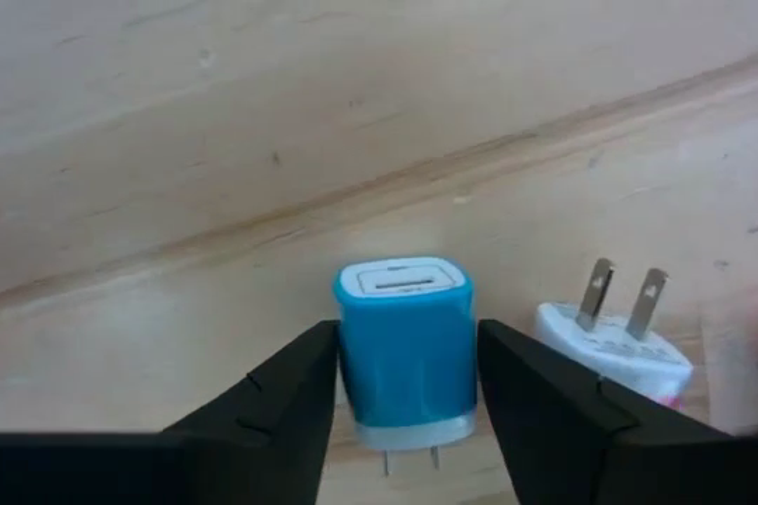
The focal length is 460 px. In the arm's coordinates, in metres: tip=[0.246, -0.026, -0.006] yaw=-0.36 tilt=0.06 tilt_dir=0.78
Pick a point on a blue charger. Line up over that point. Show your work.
Blue charger: at (406, 338)
Spot straight below the gripper: (411, 336)
Gap right in the picture ~ -0.003 m
Gap up in the picture ~ 0.008 m
Picture right, in the arm's axes = (cos(yaw), sin(yaw)) = (cos(-0.36), sin(-0.36)) = (0.936, -0.352)
Picture up, in the arm's axes = (-sin(yaw), cos(yaw)) = (0.352, 0.936)
Move = gap right * picture right + gap up * picture up = -0.003 * (0.936, -0.352) + 0.008 * (0.352, 0.936) = (0.000, 0.009) m
Goal = tip + move = (0.246, -0.026) + (0.000, 0.009) = (0.246, -0.017) m
Length of the move = sqrt(0.000**2 + 0.009**2) = 0.009 m
Lined up before moving (within 0.02 m)? 0.009 < 0.02, so yes
